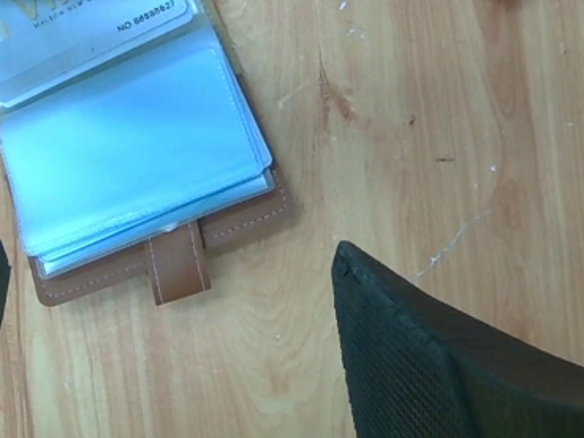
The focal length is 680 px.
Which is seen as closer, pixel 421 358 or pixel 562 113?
pixel 421 358

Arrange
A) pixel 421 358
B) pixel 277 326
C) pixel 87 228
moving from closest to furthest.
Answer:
pixel 421 358 < pixel 87 228 < pixel 277 326

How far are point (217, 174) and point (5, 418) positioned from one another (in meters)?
0.136

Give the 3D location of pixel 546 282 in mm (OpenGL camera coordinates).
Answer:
(90, -22, -263)

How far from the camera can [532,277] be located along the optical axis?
263 mm

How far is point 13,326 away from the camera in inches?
10.65

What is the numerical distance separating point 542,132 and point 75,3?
182mm

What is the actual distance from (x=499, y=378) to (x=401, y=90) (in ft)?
0.635

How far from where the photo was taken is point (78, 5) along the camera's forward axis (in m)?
0.253

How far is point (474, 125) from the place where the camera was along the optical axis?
262mm

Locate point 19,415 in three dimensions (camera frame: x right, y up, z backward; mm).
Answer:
(-112, -81, -272)

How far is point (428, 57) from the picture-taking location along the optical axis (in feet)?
0.858

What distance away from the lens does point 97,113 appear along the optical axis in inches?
9.94

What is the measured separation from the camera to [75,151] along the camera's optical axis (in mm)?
251

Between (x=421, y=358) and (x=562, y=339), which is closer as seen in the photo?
(x=421, y=358)

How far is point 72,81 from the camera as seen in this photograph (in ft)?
0.842

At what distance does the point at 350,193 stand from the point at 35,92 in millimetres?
130

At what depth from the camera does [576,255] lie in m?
0.263

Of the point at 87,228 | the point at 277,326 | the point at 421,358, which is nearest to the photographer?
the point at 421,358

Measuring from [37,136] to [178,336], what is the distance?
0.096m

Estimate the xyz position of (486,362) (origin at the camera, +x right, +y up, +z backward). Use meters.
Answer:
(0.023, -0.017, -0.087)

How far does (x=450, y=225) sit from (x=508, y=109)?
4.7 cm

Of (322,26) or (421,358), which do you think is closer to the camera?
(421,358)
